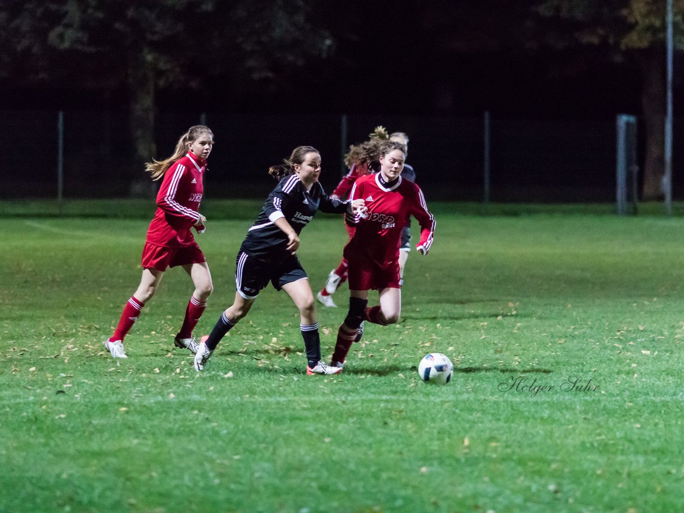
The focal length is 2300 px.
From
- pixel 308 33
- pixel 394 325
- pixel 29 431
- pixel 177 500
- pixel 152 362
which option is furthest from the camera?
pixel 308 33

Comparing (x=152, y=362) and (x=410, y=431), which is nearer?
(x=410, y=431)

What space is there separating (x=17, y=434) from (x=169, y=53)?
172ft

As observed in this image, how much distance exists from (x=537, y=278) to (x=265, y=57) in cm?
3432

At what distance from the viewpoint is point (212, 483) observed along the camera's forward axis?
1052cm

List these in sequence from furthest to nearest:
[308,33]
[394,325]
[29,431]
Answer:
1. [308,33]
2. [394,325]
3. [29,431]

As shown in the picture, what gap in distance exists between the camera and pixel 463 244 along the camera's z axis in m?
41.3

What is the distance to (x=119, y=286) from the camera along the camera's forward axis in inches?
1090

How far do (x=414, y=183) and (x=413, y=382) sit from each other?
7.37ft

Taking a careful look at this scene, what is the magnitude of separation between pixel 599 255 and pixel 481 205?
26291mm

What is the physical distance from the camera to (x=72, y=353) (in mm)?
17919

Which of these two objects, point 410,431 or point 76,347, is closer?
point 410,431

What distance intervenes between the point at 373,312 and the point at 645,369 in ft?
6.78

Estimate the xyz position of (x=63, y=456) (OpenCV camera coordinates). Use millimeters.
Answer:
(-1373, 989, 11375)

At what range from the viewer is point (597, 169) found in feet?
232

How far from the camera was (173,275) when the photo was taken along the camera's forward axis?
30701mm

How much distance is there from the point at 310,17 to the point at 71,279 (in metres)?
40.2

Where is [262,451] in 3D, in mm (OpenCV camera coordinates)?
(-399, 981, 11588)

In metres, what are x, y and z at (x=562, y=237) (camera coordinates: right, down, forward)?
(4.30, -0.37, 44.85)

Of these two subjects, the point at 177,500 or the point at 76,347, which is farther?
the point at 76,347

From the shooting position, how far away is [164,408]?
1347 centimetres

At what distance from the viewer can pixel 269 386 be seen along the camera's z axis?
15.0 meters

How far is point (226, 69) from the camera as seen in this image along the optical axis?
66396mm
